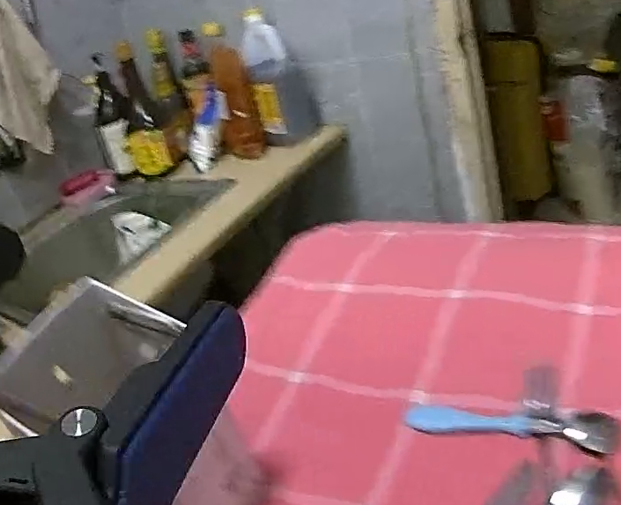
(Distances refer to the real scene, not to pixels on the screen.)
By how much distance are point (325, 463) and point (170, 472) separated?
305 millimetres

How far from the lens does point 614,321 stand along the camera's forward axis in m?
0.37

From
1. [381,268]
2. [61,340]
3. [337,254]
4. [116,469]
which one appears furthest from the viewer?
[337,254]

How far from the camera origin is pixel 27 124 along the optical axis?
3.059ft

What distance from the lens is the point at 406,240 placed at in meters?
0.55

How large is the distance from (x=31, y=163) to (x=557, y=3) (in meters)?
1.90

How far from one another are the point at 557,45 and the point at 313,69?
1.39 metres

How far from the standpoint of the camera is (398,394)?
39.6 centimetres

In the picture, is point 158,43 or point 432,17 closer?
point 432,17

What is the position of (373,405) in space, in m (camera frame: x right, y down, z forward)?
(0.042, 0.116, 0.397)

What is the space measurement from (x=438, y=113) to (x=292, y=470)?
710 mm

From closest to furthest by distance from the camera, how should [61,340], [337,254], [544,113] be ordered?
[61,340], [337,254], [544,113]

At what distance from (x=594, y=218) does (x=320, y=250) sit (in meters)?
1.54

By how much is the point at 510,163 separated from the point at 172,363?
1.83m

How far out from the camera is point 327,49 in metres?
0.94

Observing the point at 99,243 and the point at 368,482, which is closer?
the point at 368,482

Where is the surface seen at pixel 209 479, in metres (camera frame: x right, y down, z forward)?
(-0.069, 0.139, 0.310)

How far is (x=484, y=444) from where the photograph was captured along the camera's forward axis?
33.5 centimetres

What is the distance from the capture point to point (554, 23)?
1.82 metres

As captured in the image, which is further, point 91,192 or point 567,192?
point 567,192

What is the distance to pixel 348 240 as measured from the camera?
0.58 m

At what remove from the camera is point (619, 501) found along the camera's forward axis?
259 millimetres

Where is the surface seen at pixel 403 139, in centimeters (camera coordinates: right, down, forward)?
(16.9, -20.6, 96.5)
